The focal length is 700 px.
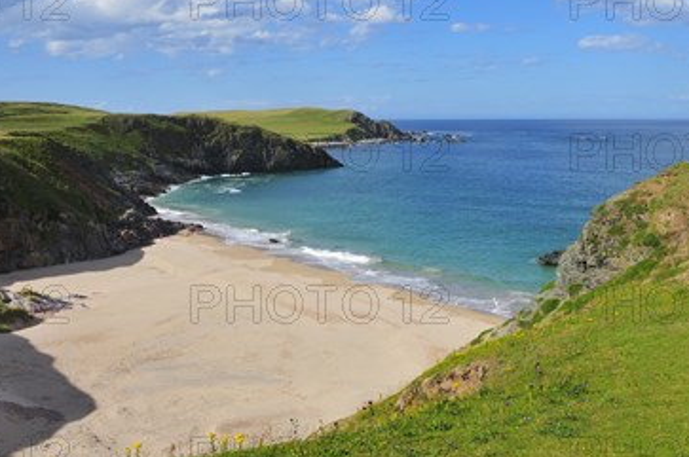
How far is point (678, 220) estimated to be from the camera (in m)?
32.4

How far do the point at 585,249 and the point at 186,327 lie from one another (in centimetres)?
2461

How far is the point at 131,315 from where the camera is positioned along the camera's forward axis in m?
46.7

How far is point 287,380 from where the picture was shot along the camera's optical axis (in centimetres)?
3606

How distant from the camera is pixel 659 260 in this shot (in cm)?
3117

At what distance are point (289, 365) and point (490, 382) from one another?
722 inches

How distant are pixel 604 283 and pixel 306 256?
137 feet

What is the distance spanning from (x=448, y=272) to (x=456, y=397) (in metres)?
41.7

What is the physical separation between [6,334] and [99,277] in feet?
55.7

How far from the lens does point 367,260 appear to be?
6825 cm

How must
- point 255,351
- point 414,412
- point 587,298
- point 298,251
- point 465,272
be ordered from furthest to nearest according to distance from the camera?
1. point 298,251
2. point 465,272
3. point 255,351
4. point 587,298
5. point 414,412

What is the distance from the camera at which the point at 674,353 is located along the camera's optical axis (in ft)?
63.5

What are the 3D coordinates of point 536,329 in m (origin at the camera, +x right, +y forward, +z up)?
(7.81, 28.52, -4.09)

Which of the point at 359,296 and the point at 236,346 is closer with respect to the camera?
the point at 236,346

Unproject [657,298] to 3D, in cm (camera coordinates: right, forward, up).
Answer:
(1148, 2545, -258)

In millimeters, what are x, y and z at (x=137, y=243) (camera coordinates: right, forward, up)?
(-20804, 72239, -1502)

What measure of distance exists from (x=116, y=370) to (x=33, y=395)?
4399 millimetres

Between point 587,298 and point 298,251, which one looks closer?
point 587,298

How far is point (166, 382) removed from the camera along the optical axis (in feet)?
116

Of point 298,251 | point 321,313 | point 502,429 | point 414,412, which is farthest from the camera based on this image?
point 298,251

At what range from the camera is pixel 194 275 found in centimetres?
5968

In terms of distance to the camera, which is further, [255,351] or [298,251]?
[298,251]

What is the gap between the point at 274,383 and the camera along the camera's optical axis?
35.5 m
